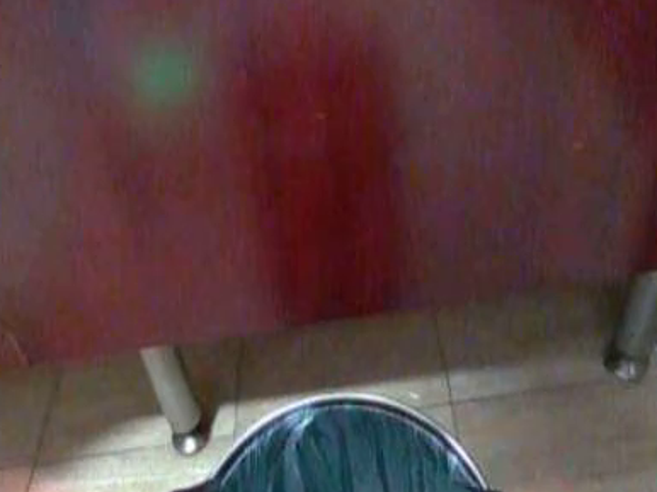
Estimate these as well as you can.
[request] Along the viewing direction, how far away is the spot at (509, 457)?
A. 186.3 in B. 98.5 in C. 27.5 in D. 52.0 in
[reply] C.
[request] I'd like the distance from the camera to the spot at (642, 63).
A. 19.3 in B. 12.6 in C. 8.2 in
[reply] A.
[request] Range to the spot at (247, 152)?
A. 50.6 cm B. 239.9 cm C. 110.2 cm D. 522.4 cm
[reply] A.
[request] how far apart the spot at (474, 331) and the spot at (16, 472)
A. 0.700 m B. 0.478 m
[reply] A.
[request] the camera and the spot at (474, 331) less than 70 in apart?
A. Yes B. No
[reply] A.
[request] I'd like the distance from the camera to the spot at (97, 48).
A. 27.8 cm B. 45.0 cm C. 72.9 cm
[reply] B.
